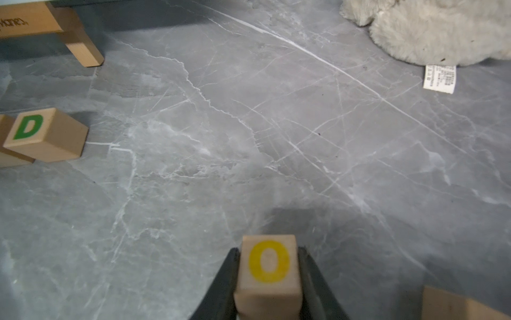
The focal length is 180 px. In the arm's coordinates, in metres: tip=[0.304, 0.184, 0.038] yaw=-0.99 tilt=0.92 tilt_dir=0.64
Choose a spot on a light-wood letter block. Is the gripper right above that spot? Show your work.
Light-wood letter block: at (268, 296)
Spot straight below the gripper: (262, 259)
Gap right in the image ~ 0.005 m
Gap up in the image ~ -0.011 m
Image right, in the arm's axes = (cos(yaw), sin(yaw)) = (cos(-0.99), sin(-0.99)) = (0.549, -0.836)
Image up, in the arm's axes = (-sin(yaw), cos(yaw)) = (0.836, 0.549)
Move = gap right * image right + gap up * image up = 0.005 * (0.549, -0.836) + (-0.011) * (0.836, 0.549) = (-0.006, -0.010) m
Target = tip + move = (0.304, 0.184) + (-0.006, -0.010) = (0.298, 0.174) m
Distance to move = sqrt((-0.006)**2 + (-0.010)**2) = 0.012 m
Lined up (within 0.02 m)? 0.012 < 0.02, so yes
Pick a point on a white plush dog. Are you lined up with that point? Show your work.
White plush dog: at (444, 32)
Spot straight below the gripper: (262, 259)
Gap right in the image ~ 0.146 m
Gap up in the image ~ 0.151 m
Image right, in the arm's axes = (cos(yaw), sin(yaw)) = (cos(-0.99), sin(-0.99)) = (0.549, -0.836)
Image up, in the arm's axes = (-sin(yaw), cos(yaw)) = (0.836, 0.549)
Move = gap right * image right + gap up * image up = 0.146 * (0.549, -0.836) + 0.151 * (0.836, 0.549) = (0.206, -0.039) m
Target = tip + move = (0.304, 0.184) + (0.206, -0.039) = (0.510, 0.145) m
Distance to move = sqrt(0.206**2 + (-0.039)**2) = 0.210 m
Lined up (within 0.02 m)? 0.210 >= 0.02, so no
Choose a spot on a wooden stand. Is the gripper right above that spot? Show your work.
Wooden stand: at (62, 23)
Spot straight below the gripper: (262, 259)
Gap right in the image ~ -0.177 m
Gap up in the image ~ 0.170 m
Image right, in the arm's axes = (cos(yaw), sin(yaw)) = (cos(-0.99), sin(-0.99)) = (0.549, -0.836)
Image up, in the arm's axes = (-sin(yaw), cos(yaw)) = (0.836, 0.549)
Move = gap right * image right + gap up * image up = -0.177 * (0.549, -0.836) + 0.170 * (0.836, 0.549) = (0.045, 0.241) m
Target = tip + move = (0.304, 0.184) + (0.045, 0.241) = (0.349, 0.425) m
Distance to move = sqrt(0.045**2 + 0.241**2) = 0.245 m
Lined up (within 0.02 m)? 0.245 >= 0.02, so no
